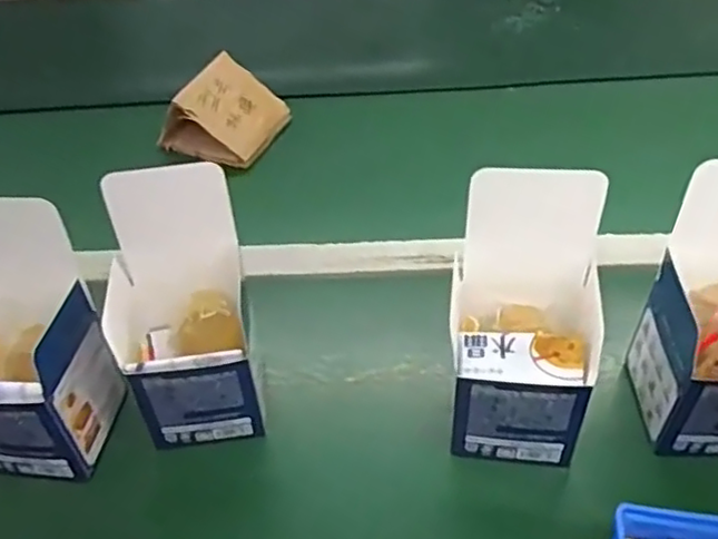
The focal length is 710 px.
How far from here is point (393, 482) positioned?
0.513 m

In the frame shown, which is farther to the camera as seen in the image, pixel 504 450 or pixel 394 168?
pixel 394 168

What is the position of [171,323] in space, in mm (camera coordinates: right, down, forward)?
(-136, 39, 511)

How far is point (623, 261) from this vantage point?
0.643 meters

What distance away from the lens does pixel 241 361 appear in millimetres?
456

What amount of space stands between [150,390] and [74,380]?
0.054m

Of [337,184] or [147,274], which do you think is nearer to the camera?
[147,274]

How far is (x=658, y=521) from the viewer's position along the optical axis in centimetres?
41.9

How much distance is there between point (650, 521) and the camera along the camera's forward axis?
16.44 inches

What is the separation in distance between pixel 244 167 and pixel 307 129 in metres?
0.089

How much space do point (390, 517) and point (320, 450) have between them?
0.225ft

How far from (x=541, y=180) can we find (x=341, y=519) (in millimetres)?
276

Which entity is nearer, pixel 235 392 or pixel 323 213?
pixel 235 392

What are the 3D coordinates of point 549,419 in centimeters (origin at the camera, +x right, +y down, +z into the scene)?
(12.0, 9.5, 45.7)

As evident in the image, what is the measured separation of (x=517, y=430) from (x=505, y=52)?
0.642m

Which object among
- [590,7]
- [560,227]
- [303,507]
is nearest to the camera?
[560,227]

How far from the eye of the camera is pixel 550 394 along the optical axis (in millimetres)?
443

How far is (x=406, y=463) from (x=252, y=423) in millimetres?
115

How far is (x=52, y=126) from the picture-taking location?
3.211 ft

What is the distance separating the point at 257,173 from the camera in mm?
768

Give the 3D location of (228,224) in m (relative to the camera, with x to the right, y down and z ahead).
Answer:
(-0.089, -0.031, 0.480)

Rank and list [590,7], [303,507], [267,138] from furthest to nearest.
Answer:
1. [590,7]
2. [267,138]
3. [303,507]

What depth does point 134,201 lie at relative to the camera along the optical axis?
1.507 ft
